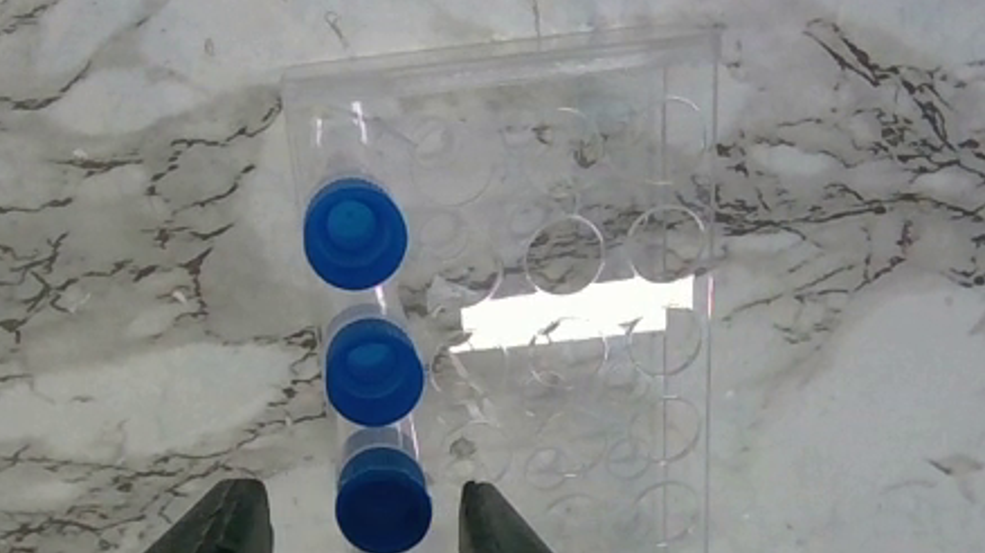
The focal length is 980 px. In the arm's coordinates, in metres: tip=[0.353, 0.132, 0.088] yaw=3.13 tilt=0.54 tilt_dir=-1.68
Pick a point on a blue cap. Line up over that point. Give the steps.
Blue cap: at (354, 221)
Where the gripper would land: (362, 502)
Error right in the image ~ -0.001 m
Error up in the image ~ 0.044 m
Image right, in the arm's axes = (cos(yaw), sin(yaw)) = (cos(3.13), sin(3.13)) = (-1.000, 0.012)
Image up, in the arm's axes = (-sin(yaw), cos(yaw)) = (-0.012, -1.000)
Move = error right * image right + error up * image up = -0.001 * (-1.000, 0.012) + 0.044 * (-0.012, -1.000) = (0.000, -0.044) m
New position = tip + move = (0.353, 0.132) + (0.000, -0.044) = (0.353, 0.088) m
Length of the move = sqrt(0.000**2 + (-0.044)**2) = 0.044 m
Lined up already (within 0.02 m)? 0.044 >= 0.02, so no
